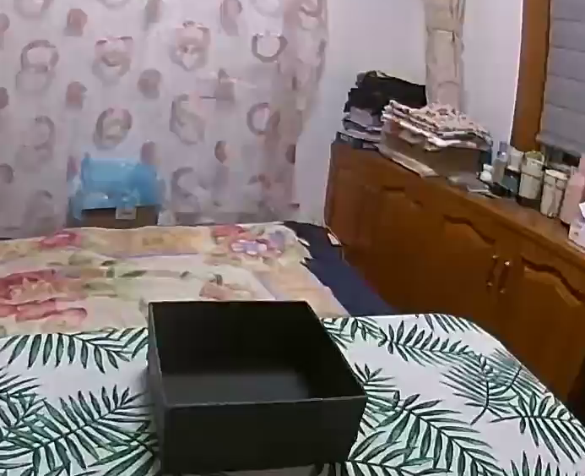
Of the two, the surface at (165, 469) and the empty black box located at (251, 385), the one nearest the camera is the surface at (165, 469).
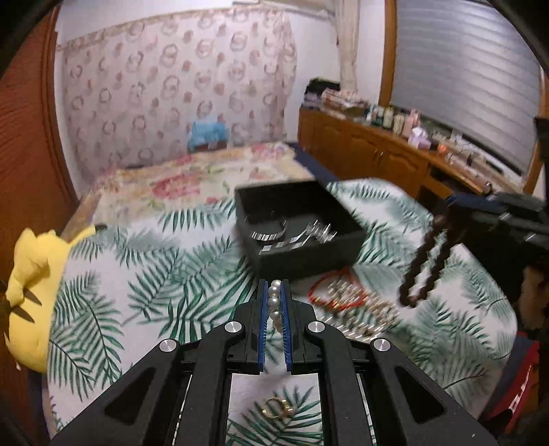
Of the two, the surface at (252, 119) and the surface at (172, 216), the one nearest the camera is the surface at (172, 216).
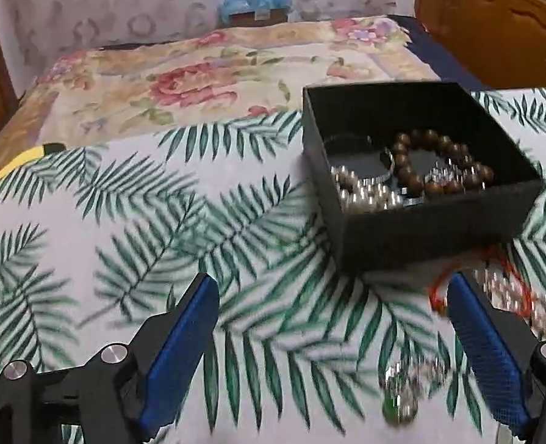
Of the two, the surface at (534, 282) and the green stone located at (405, 388), the one nearest the camera is the green stone located at (405, 388).
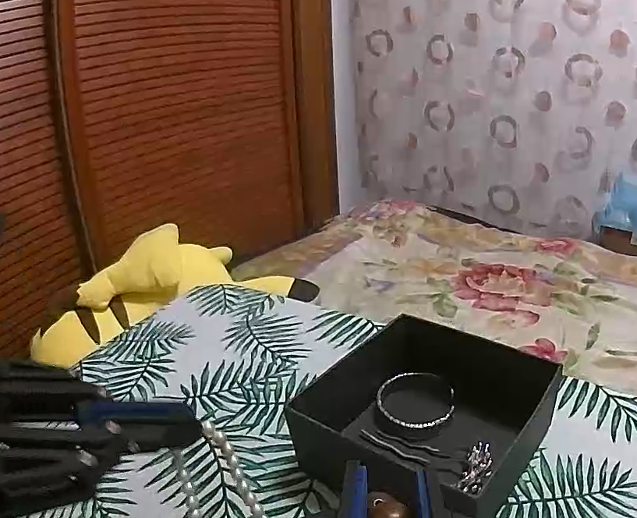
Of the two, the surface at (447, 277) and the surface at (508, 189), the one nearest the camera is the surface at (447, 277).
